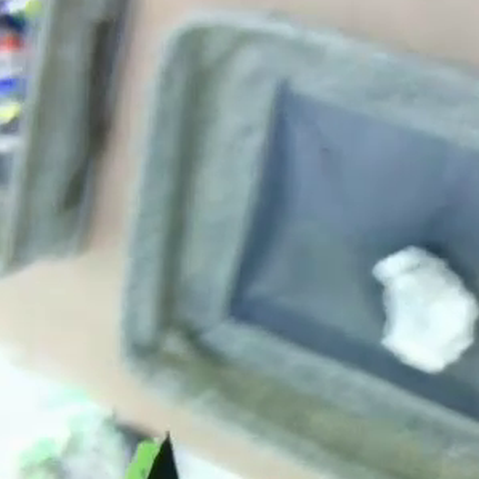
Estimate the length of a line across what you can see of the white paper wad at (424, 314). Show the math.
Real span ≈ 7.3 cm
Endpoints: (375, 265), (463, 353)
Apparent span = √((463 − 375)² + (353 − 265)²) = 124 px
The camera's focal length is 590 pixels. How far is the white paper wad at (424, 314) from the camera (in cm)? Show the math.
Depth = focal length × real span / apparent span = 590 × 7.3 / 124 = 34.7 cm
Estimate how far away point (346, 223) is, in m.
0.342
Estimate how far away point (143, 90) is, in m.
0.369
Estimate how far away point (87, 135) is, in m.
0.370
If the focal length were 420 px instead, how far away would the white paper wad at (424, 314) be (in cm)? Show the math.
Depth = focal length × real span / apparent span = 420 × 7.3 / 124 = 24.7 cm
